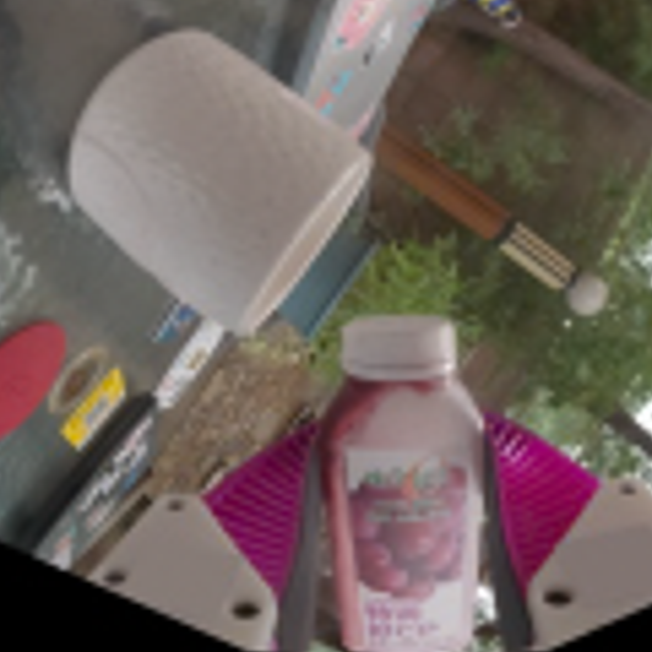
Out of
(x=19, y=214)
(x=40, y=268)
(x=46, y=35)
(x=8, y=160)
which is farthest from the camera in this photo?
(x=40, y=268)

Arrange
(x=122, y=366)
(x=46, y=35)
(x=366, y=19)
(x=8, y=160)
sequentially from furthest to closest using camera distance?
(x=122, y=366) > (x=366, y=19) > (x=8, y=160) > (x=46, y=35)

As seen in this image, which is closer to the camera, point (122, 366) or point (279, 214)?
point (279, 214)

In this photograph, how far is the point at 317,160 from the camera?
6.00 inches

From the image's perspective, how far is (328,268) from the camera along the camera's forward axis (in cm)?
51.6

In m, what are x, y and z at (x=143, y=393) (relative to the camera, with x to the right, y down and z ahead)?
(-0.202, 0.081, 0.497)

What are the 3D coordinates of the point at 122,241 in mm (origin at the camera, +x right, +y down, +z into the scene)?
(-81, -29, 174)

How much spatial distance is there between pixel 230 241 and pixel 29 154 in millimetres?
90

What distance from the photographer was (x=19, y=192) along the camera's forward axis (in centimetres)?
15.3

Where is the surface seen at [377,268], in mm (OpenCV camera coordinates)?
(58, -64, 534)

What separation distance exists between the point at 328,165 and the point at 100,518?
0.60 m

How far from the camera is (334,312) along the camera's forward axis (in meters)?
0.53

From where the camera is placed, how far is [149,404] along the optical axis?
1.620ft

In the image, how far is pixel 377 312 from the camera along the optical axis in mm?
532

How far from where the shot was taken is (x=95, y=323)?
0.959 feet

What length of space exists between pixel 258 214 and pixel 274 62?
174mm

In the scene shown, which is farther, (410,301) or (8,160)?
(410,301)

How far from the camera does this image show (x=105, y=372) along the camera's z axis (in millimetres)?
362

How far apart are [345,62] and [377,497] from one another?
0.30 m

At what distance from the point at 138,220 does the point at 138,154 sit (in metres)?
0.02

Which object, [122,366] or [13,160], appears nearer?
[13,160]

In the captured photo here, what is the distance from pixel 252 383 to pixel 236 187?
3.24 meters

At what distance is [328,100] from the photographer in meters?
0.34
